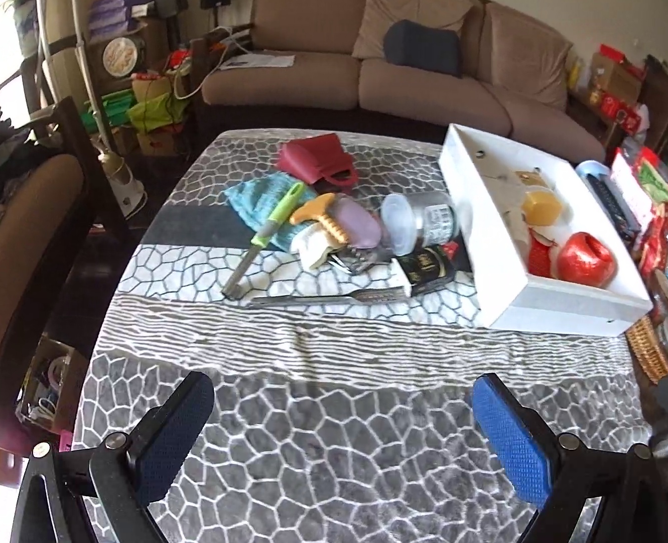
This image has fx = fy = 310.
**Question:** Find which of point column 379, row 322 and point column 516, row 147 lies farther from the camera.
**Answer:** Point column 516, row 147 lies farther out.

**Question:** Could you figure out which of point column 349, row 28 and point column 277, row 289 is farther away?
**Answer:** Point column 349, row 28, by depth.

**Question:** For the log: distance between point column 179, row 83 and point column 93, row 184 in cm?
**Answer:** It's about 60.6 centimeters.

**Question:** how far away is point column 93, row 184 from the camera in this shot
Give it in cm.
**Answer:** It's roughly 70.8 centimeters from the lens.

